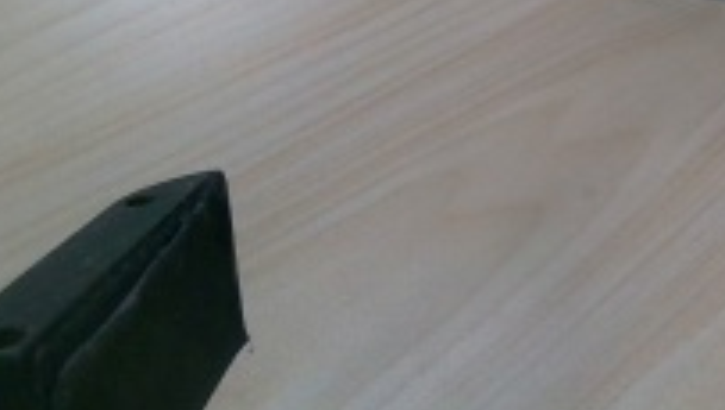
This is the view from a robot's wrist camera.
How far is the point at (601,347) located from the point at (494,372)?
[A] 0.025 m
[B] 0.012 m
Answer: [A]
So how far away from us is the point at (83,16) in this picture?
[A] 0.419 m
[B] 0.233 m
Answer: [B]
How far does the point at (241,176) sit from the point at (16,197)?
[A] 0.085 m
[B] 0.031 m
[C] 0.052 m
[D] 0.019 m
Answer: [C]
